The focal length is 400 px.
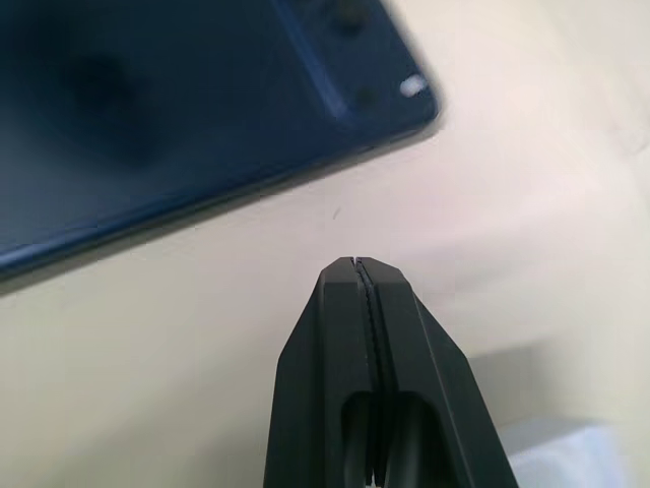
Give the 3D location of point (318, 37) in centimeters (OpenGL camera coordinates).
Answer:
(0.0, 6.6, -12.7)

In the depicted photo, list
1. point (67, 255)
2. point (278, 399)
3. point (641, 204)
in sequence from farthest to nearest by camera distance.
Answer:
point (641, 204) → point (67, 255) → point (278, 399)

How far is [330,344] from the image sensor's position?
6.3 cm

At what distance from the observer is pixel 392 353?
0.206 feet

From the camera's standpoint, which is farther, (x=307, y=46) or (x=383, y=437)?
(x=307, y=46)

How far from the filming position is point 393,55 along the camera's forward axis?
134 millimetres

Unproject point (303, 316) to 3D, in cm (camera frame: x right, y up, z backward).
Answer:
(-0.3, -1.3, -7.3)

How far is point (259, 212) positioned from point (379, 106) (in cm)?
5.3

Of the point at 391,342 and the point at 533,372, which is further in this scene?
the point at 533,372

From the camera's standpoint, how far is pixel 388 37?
5.34 inches

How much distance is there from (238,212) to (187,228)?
0.014m

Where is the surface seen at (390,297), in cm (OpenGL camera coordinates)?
(1.3, -1.0, -7.3)

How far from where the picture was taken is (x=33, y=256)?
0.093m

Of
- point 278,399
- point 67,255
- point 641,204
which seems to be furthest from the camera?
point 641,204

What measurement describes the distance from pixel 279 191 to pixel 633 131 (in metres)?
0.151

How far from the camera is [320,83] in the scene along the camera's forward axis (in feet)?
0.407

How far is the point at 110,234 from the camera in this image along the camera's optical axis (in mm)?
99

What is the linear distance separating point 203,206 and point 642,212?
159mm

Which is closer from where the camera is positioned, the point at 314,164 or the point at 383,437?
the point at 383,437

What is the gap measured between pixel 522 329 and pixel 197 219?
9.8 centimetres

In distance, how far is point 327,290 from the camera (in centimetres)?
7.3

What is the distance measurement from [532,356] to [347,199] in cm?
7.0

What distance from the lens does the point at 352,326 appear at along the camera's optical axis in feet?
0.218
